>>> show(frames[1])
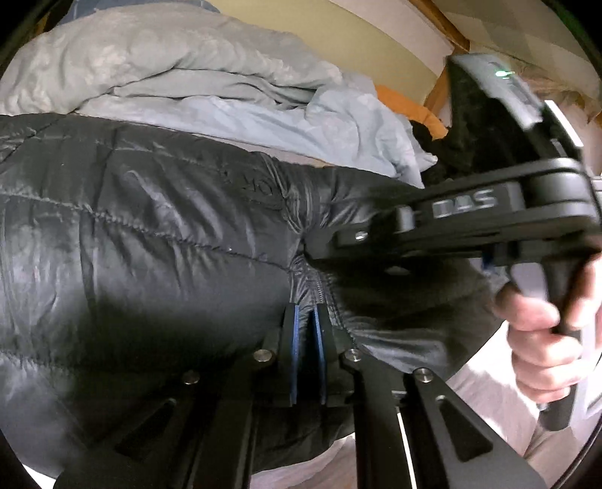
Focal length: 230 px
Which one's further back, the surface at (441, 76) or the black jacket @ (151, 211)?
the surface at (441, 76)

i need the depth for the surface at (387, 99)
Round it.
around 0.73 metres

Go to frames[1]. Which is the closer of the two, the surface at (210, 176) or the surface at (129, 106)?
the surface at (210, 176)

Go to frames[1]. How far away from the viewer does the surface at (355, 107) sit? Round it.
around 0.47 metres

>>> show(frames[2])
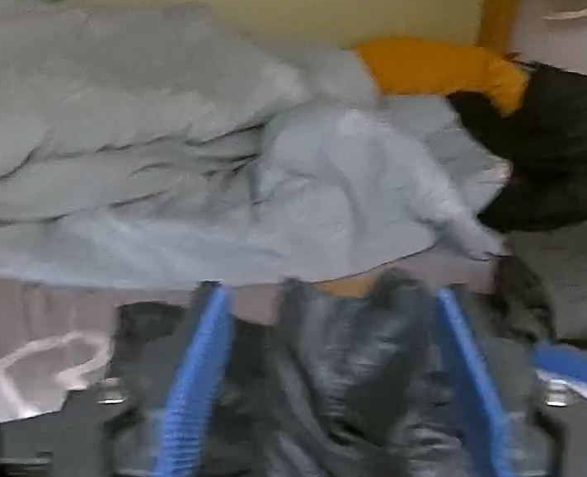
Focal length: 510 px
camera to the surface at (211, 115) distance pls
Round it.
around 0.73 metres

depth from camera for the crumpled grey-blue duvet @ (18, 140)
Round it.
around 0.53 metres

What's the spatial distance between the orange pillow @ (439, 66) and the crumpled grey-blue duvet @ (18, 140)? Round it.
around 0.88 metres

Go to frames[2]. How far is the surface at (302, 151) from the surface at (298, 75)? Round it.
around 0.16 metres

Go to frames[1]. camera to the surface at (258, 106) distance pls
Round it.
around 0.33 metres

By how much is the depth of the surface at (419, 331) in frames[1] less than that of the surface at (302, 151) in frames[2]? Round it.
0.58 metres

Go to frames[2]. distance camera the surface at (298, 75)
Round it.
around 0.80 metres

